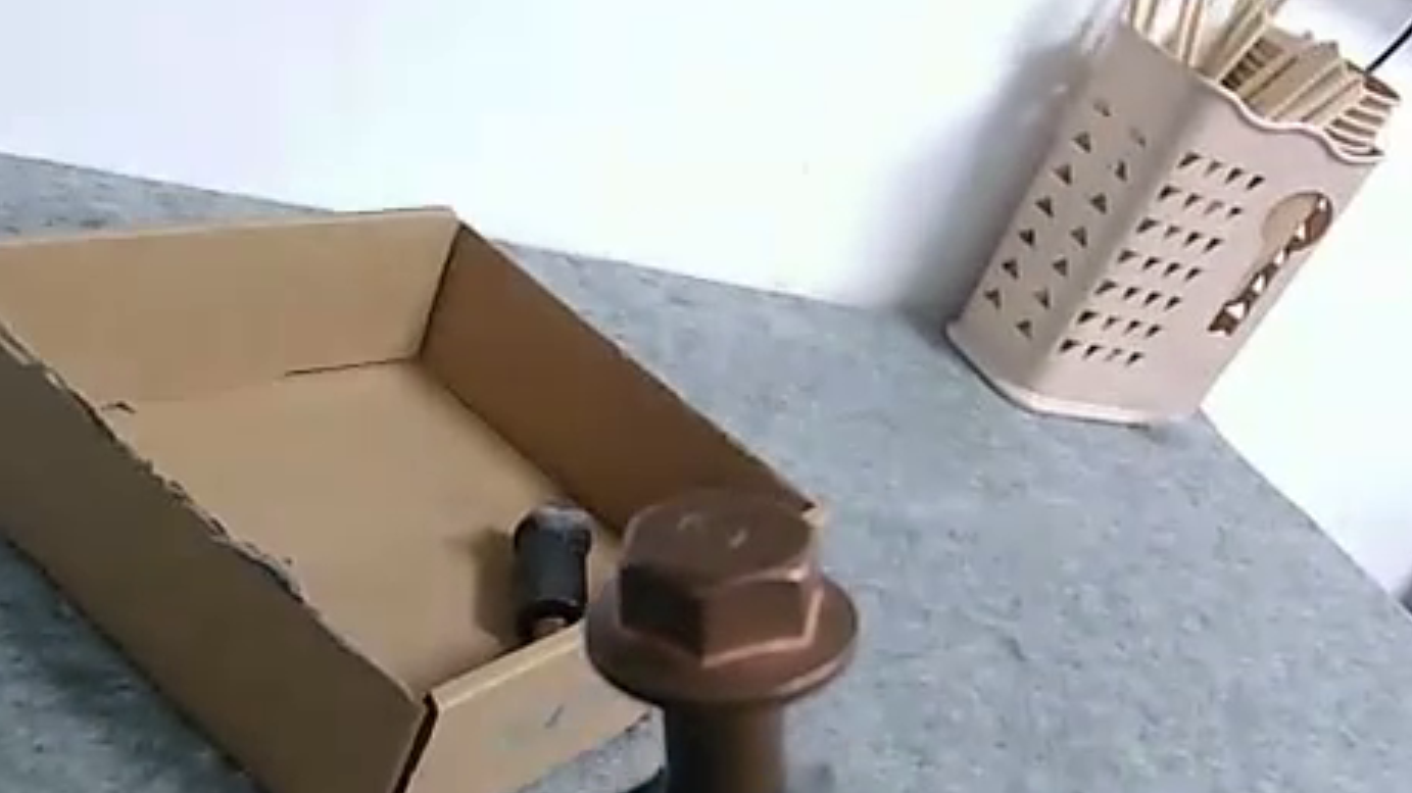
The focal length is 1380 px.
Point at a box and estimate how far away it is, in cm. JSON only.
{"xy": [268, 442], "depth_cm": 36.6}
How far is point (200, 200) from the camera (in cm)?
45.4
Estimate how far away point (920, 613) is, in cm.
45.1
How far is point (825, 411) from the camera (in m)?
0.539
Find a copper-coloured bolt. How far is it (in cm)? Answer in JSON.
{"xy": [718, 626], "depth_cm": 9.9}
